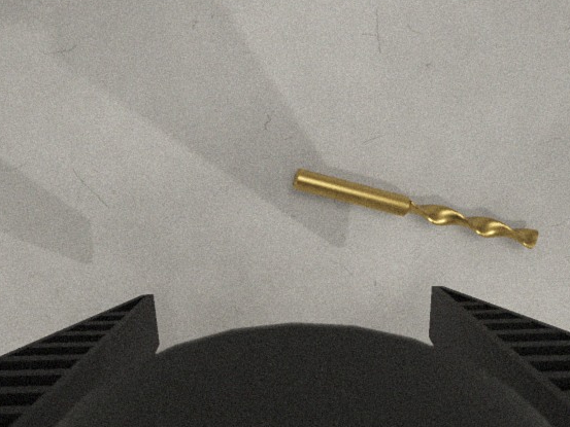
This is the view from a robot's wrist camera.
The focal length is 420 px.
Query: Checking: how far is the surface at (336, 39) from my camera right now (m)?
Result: 0.13 meters from the camera.
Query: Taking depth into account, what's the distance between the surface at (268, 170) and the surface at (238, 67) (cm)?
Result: It comes to 3 centimeters.
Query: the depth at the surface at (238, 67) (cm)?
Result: The surface at (238, 67) sits about 13 centimeters away.
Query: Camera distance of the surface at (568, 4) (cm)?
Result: The depth is 13 centimeters.
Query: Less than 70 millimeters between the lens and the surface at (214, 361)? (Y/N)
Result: Y
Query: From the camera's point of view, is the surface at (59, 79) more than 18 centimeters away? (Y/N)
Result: N
